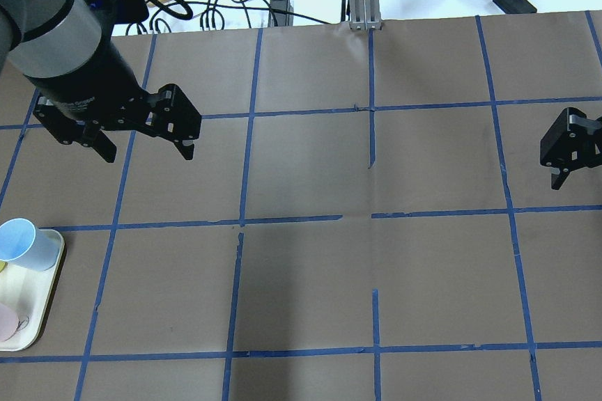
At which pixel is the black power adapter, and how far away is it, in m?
(281, 12), 1.186 m
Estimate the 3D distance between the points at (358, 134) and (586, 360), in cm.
56.5
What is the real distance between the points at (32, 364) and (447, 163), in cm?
79.4
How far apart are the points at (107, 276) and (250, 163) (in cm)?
32.6
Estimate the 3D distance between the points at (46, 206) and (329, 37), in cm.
66.7
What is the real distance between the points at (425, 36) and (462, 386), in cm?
71.9
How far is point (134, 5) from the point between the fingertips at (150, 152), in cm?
16.8
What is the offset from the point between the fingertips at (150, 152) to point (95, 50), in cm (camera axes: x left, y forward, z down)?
-2.4, -15.9, -6.1
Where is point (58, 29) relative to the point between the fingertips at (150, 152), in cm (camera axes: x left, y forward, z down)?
-1.9, -20.0, -6.2
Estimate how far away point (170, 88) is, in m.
0.471
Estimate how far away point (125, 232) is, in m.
0.898
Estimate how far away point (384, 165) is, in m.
0.926
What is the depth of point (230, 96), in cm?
101.8
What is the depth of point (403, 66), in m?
1.028
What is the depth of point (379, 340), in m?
0.792
